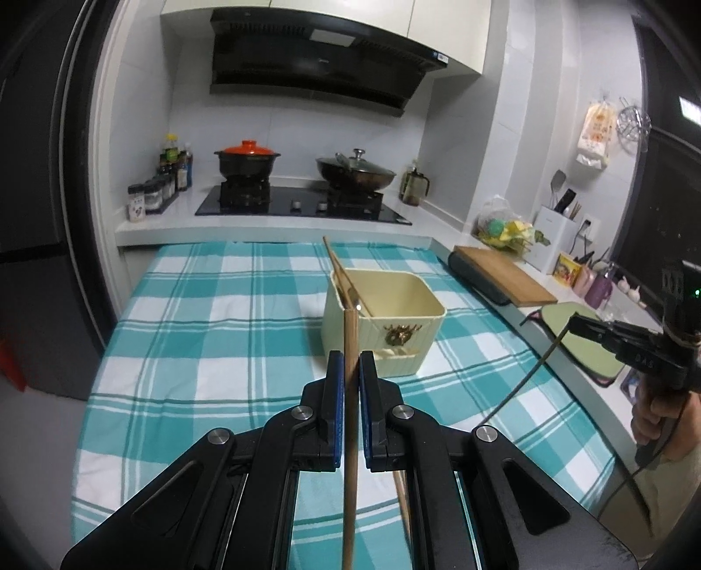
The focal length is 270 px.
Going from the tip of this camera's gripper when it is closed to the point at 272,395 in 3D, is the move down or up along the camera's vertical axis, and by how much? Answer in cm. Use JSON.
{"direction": "down", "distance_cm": 11.0}

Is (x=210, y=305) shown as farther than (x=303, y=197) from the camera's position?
No

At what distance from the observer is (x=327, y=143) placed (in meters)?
1.141

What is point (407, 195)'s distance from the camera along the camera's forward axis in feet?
4.217

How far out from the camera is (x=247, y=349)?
1.325 feet

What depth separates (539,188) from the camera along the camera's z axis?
82.7cm

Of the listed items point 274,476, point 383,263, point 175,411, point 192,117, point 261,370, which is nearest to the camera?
point 274,476

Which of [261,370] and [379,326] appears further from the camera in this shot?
[261,370]

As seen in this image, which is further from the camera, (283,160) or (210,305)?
(283,160)

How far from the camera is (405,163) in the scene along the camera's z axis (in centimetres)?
130.6

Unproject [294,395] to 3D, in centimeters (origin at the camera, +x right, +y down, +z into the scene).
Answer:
(-7.5, 14.5, 35.1)

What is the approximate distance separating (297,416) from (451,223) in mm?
1161

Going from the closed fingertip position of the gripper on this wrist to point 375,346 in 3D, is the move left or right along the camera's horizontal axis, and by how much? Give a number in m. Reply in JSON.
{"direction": "right", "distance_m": 0.037}

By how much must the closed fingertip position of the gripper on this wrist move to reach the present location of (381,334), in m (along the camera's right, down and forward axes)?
(0.043, 0.023, 0.219)

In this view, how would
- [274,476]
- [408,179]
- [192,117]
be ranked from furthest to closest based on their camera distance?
[408,179] → [192,117] → [274,476]

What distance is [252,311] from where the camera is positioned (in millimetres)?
483

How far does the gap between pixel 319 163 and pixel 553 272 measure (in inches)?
40.33

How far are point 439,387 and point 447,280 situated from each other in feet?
1.402

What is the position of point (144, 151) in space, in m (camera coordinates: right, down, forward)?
(-0.715, -0.488, 0.654)

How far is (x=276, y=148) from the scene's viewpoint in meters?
1.088

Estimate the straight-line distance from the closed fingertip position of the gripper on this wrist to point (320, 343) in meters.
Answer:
0.327

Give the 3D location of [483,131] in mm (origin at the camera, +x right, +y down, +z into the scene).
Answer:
(539, -637, 849)

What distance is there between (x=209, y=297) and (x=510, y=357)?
2.091ft

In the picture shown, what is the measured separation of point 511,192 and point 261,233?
1013 mm

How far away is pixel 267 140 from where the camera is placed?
1.049 metres

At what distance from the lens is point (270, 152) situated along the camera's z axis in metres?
0.841

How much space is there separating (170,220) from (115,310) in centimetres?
32.9
